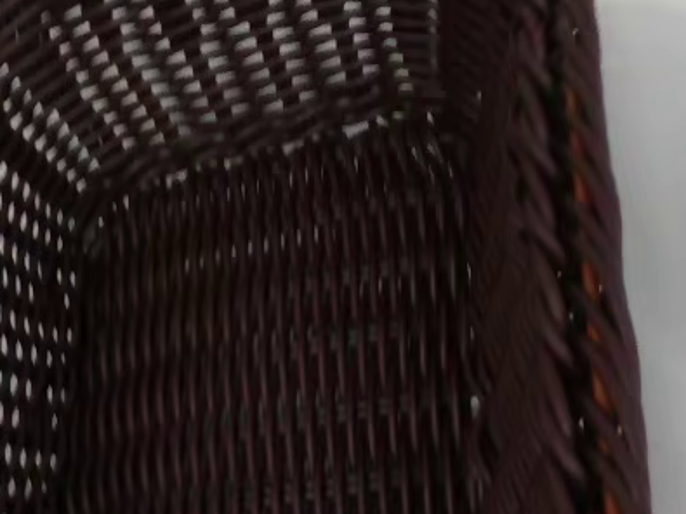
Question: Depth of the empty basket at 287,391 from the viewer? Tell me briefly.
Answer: The empty basket at 287,391 sits about 32.8 centimetres away.

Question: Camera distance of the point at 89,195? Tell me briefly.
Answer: It's roughly 38.5 centimetres from the lens.

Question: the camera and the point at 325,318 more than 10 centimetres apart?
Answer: Yes.

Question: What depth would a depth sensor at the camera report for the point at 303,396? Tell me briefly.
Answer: Maybe 32.6 centimetres.

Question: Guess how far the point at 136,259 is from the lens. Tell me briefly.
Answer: Approximately 37.4 centimetres.

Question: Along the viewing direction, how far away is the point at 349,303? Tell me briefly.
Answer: Somewhere near 33.9 centimetres.

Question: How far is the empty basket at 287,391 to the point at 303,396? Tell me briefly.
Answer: The distance is about 0.6 centimetres.

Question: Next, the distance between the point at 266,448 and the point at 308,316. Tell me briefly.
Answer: I get 4.6 centimetres.

